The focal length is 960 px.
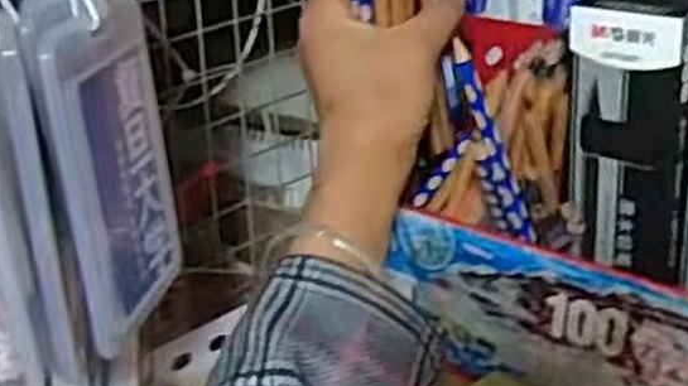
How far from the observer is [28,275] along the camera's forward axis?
0.28 metres

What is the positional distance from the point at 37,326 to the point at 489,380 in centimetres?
27.5

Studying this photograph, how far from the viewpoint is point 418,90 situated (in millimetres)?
456

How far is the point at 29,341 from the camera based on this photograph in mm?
279

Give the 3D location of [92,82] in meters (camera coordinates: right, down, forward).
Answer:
(-0.081, -0.036, 0.307)

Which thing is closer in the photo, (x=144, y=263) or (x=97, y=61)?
(x=97, y=61)

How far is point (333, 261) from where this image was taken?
15.31 inches

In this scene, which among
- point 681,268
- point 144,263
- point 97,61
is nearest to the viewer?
point 97,61

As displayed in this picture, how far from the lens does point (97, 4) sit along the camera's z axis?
11.95 inches

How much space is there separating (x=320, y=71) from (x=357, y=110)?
0.03 meters

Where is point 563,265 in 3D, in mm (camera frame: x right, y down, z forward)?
(102, 33, 451)

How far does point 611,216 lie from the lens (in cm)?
42.9

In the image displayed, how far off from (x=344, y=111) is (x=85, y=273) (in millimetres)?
178

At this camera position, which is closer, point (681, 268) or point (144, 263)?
point (144, 263)

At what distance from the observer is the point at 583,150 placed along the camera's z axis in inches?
16.73

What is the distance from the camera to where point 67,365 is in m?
0.29

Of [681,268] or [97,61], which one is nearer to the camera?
[97,61]

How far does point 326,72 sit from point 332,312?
135mm

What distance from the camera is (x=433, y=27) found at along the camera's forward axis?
46.7 cm

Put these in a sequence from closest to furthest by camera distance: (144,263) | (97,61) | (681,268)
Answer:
(97,61) < (144,263) < (681,268)

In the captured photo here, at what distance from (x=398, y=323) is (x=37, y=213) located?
149 mm

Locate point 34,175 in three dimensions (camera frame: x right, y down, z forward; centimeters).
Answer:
(-9.0, -0.5, 27.8)

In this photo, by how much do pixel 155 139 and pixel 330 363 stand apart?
0.338 feet
